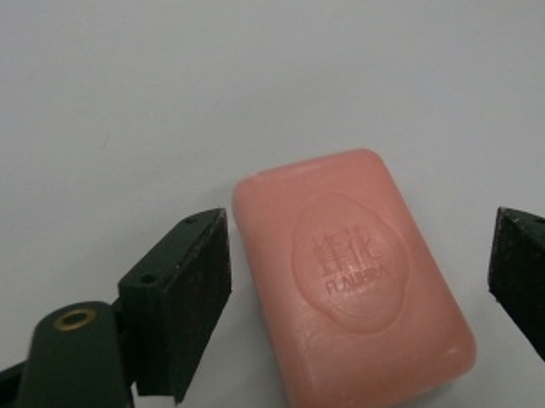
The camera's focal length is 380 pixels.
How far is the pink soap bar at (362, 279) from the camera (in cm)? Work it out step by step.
Physical size ≈ 5.0 cm
Opposite edges: (264, 308), (432, 259)
Size in the image = √((432 - 264)² + (308 - 259)²) = 175 px
Distance from the camera = focal length × physical size / size in the image = 380 × 5.0 / 175 = 10.9 cm
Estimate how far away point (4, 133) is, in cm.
15.2
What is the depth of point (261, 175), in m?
0.121
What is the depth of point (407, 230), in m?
0.115
